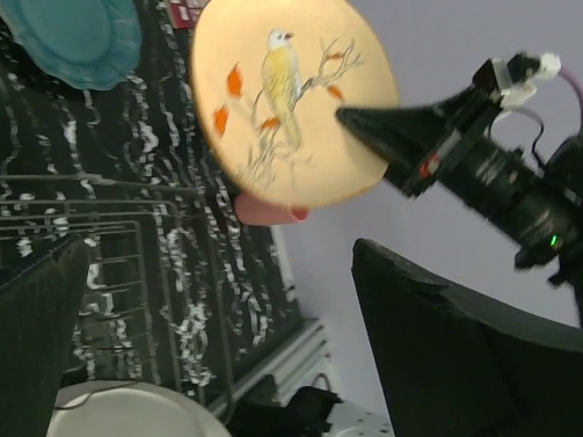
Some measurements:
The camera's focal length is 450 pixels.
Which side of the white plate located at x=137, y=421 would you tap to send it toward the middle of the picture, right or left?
left
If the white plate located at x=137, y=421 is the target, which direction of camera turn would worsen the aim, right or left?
right
